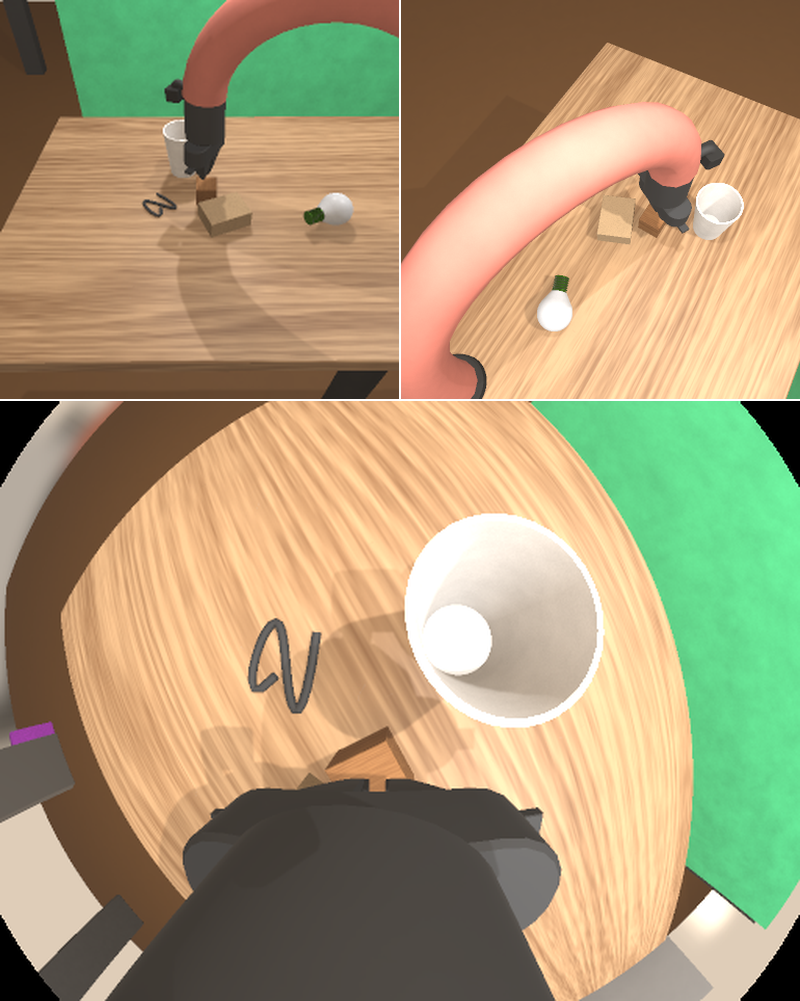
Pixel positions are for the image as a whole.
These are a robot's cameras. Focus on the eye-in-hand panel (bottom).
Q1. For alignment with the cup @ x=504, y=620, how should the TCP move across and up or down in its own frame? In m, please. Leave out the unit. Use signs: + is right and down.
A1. 0.074, -0.089

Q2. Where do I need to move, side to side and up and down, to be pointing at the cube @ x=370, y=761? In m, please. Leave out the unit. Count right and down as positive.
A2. -0.004, -0.009

